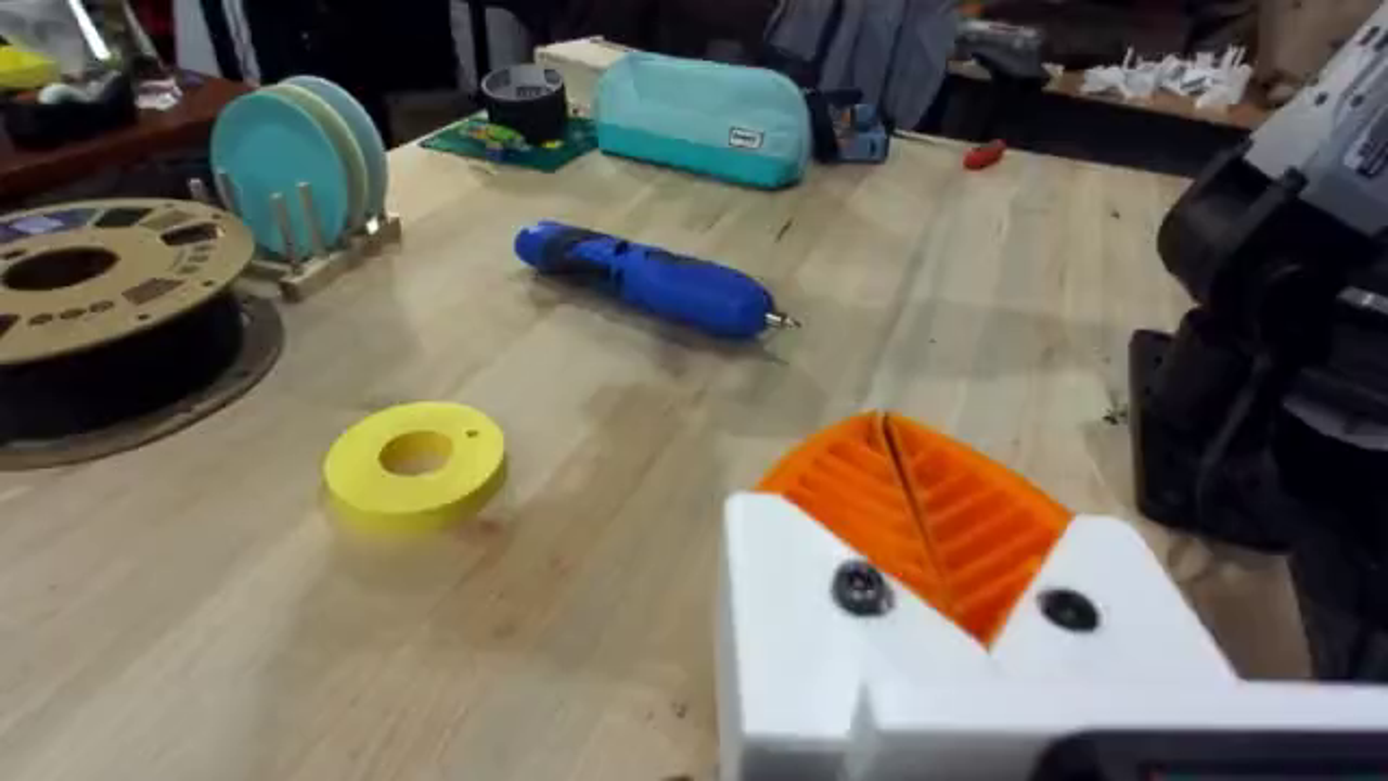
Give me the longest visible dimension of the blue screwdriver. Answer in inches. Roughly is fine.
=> 8 inches
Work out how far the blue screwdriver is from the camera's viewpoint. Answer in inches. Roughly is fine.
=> 20 inches
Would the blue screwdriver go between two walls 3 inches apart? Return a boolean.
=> true
